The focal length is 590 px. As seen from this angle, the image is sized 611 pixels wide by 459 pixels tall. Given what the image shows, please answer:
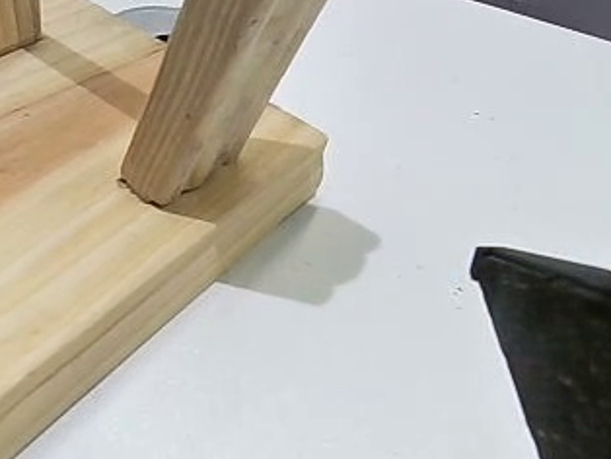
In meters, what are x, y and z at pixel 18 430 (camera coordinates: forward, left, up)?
(0.131, 0.067, -0.048)

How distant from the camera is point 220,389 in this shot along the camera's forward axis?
0.16 m

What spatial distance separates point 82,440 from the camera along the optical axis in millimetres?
139

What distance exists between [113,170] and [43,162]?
0.073ft

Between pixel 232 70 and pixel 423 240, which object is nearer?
pixel 232 70

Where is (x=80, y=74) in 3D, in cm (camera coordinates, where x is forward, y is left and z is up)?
(20.8, 8.3, 5.8)

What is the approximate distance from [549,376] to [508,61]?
0.835 feet

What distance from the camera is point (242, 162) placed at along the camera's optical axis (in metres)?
0.19

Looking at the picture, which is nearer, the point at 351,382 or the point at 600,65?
the point at 351,382

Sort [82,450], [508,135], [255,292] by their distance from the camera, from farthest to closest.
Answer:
[508,135], [255,292], [82,450]

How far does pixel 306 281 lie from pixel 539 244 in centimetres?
8.8

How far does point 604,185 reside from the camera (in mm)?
256

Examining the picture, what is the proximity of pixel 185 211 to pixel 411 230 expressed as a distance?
0.276ft

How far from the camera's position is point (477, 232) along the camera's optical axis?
222 millimetres

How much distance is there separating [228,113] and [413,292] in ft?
0.27

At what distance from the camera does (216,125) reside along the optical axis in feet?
0.53

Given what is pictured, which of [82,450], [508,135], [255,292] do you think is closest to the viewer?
[82,450]

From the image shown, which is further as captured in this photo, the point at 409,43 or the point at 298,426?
the point at 409,43

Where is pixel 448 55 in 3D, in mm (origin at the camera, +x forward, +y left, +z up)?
(303, -68, 85)

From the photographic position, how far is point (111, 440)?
0.463 ft

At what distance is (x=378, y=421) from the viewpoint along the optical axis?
0.537 ft

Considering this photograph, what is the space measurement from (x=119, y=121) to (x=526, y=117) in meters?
0.18

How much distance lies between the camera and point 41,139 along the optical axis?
18.0 centimetres
